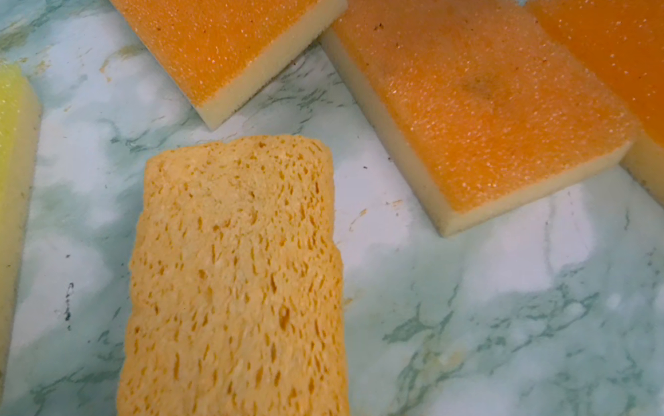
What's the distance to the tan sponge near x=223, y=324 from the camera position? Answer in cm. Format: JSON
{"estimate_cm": 10.3}
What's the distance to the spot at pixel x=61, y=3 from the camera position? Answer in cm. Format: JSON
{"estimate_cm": 20.6}
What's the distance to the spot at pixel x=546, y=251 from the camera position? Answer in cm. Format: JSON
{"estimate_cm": 15.6}
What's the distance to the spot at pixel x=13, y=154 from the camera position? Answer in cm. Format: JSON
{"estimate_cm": 14.2}
